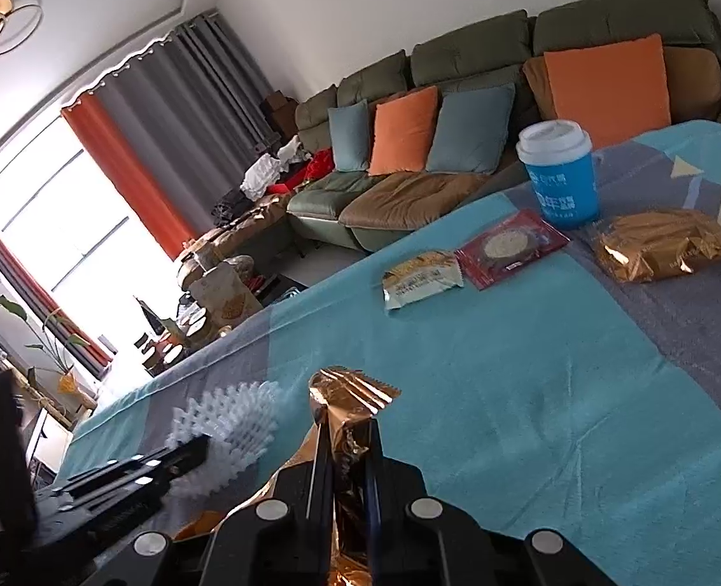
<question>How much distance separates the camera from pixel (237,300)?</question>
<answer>~1.16 meters</answer>
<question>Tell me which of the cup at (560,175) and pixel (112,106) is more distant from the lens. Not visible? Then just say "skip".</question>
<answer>pixel (112,106)</answer>
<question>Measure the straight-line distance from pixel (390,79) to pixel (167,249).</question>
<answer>~2.64 meters</answer>
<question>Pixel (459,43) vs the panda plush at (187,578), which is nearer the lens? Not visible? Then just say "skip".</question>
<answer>skip</answer>
